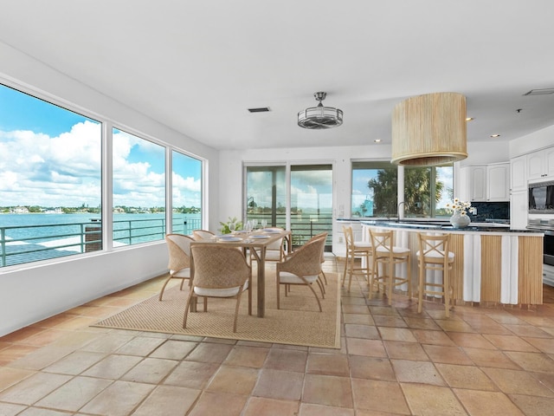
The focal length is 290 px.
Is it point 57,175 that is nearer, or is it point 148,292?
point 148,292

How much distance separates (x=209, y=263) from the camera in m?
2.57

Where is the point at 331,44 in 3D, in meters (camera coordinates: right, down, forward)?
(0.48, -1.43, 2.51)

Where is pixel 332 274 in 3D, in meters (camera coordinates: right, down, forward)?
(0.98, 1.16, 5.00)

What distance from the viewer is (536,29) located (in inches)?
88.6

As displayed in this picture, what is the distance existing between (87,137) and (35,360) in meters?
3.08

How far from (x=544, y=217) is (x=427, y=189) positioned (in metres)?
2.27

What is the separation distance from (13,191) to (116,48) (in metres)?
2.00

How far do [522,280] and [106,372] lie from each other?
14.2 feet

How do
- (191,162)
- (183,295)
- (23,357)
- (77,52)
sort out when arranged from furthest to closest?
(191,162)
(183,295)
(77,52)
(23,357)

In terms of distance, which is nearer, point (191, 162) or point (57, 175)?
point (57, 175)

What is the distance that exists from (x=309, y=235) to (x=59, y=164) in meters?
5.40

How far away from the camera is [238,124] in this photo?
5.08m

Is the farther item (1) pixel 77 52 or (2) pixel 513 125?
(2) pixel 513 125

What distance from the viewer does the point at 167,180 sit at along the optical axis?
17.3 feet

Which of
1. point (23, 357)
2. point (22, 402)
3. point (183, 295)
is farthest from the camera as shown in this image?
point (183, 295)

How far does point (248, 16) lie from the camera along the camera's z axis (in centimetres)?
215

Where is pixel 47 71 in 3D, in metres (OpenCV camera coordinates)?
(-2.39, -1.42, 2.98)

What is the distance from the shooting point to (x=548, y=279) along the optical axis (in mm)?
4344

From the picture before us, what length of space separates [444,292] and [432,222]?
10.4ft

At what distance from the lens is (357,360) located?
2.15 meters

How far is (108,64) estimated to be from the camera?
292 centimetres

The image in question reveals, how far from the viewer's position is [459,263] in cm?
350
